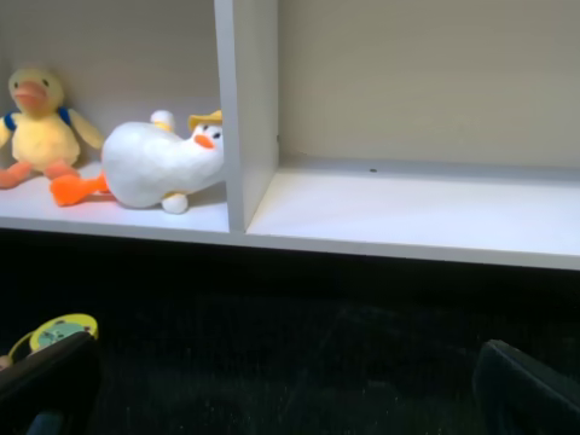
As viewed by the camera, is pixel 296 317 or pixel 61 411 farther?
pixel 296 317

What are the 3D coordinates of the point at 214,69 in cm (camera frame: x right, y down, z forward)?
(-8.4, -16.4, 43.8)

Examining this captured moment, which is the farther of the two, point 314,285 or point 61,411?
point 314,285

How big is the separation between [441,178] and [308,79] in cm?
18.5

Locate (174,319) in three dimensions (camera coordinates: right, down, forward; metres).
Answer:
(-0.106, 0.094, 0.362)

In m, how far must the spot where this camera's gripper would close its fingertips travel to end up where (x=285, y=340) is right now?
0.249

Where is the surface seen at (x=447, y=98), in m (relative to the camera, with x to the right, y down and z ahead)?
(0.176, -0.133, 0.443)

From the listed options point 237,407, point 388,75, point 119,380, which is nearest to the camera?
point 237,407

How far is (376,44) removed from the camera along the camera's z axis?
0.427 m

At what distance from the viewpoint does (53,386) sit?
0.077 meters

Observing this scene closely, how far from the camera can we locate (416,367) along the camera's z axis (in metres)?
0.310

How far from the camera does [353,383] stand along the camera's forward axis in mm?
297

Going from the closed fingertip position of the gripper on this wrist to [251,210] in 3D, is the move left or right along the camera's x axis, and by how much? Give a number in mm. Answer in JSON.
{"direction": "left", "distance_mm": 33}

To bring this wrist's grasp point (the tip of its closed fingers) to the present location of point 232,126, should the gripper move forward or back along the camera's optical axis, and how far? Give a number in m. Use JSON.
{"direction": "forward", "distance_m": 0.191}

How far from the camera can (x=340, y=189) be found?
41.1cm

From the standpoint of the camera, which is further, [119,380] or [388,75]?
[388,75]

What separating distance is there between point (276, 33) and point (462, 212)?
26.1 centimetres

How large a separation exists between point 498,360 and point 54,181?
0.389 metres

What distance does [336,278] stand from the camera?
1.370ft

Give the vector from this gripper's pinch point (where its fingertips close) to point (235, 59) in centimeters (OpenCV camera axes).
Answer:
(-3.8, -14.1, 17.6)

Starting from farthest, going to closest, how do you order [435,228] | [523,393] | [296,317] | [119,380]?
[296,317] > [435,228] > [119,380] > [523,393]

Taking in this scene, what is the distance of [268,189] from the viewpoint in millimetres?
410

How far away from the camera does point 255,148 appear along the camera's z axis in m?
0.345

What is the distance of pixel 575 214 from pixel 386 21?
0.869ft

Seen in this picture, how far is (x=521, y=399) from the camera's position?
7.8cm

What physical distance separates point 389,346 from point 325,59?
30.6 cm

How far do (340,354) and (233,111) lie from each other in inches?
8.23
